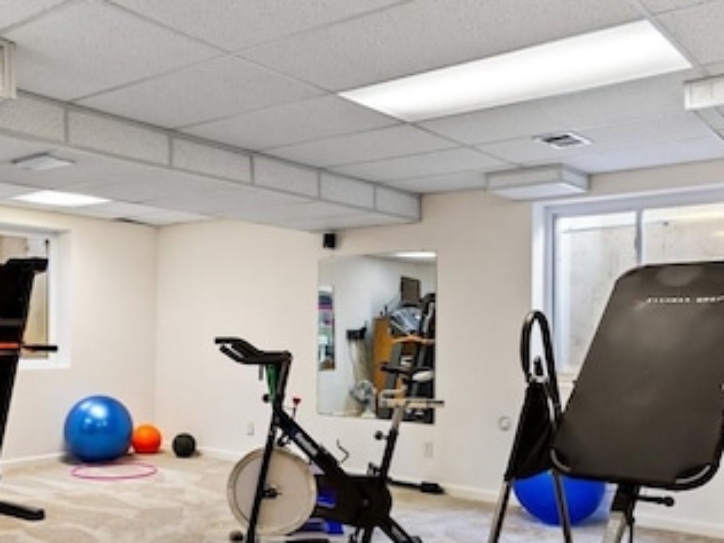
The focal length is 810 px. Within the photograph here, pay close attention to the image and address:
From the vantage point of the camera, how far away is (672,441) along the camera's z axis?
2.50m

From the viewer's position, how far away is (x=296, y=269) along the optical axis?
754cm

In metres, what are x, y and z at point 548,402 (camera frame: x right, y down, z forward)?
(0.60, 0.44, 2.73)

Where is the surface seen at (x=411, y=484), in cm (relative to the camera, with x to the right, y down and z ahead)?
(39, 175, 660)

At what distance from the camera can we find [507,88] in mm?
3916

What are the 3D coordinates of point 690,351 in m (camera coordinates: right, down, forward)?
(1.01, 0.26, 2.65)

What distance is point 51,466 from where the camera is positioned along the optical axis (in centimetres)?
708

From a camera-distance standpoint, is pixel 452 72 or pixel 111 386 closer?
pixel 452 72

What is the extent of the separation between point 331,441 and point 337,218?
203 cm

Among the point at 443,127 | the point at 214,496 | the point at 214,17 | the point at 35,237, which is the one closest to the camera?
the point at 214,17

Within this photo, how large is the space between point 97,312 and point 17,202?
1.45 m

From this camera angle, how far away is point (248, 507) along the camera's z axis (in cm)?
454

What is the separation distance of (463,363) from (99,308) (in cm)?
371

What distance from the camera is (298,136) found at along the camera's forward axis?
467cm

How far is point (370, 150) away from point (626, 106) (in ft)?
4.91

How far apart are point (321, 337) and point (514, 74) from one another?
13.2ft

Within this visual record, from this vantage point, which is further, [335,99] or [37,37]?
[335,99]

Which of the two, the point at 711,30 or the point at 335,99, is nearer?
the point at 711,30

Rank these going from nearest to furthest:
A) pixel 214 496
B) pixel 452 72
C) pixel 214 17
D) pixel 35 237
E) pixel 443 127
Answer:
pixel 214 17 < pixel 452 72 < pixel 443 127 < pixel 214 496 < pixel 35 237

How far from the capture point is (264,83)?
3679mm

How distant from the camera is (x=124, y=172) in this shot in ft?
15.9

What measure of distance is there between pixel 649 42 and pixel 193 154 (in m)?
2.48

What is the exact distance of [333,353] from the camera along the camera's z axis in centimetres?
724
